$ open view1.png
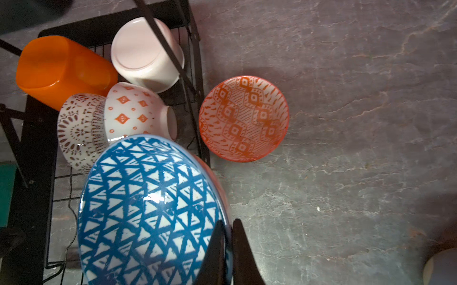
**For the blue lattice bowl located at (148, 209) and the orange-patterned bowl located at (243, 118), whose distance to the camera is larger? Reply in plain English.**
That's the orange-patterned bowl.

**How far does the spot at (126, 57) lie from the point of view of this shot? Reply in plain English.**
I'd estimate 245 mm.

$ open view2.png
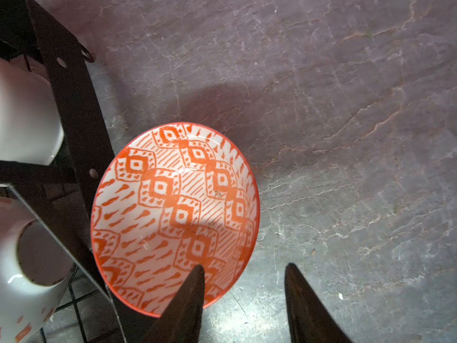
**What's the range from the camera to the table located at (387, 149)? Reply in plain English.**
I'd estimate 188 mm.

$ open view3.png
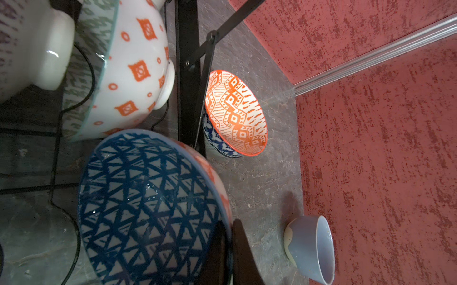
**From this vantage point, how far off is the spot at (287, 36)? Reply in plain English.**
That's 496 mm.

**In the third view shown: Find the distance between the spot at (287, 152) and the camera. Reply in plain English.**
Approximately 479 mm.

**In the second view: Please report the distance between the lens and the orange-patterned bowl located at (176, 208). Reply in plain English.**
About 179 mm from the camera.

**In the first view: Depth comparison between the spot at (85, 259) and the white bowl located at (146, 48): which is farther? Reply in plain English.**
Farther: the white bowl located at (146, 48)

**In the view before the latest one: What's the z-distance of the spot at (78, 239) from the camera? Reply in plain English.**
135 mm.

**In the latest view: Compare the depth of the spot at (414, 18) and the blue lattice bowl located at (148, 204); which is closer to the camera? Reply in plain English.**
The blue lattice bowl located at (148, 204), by the look of it.

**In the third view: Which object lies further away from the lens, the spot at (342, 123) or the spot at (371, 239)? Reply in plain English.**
The spot at (342, 123) is the farther one.

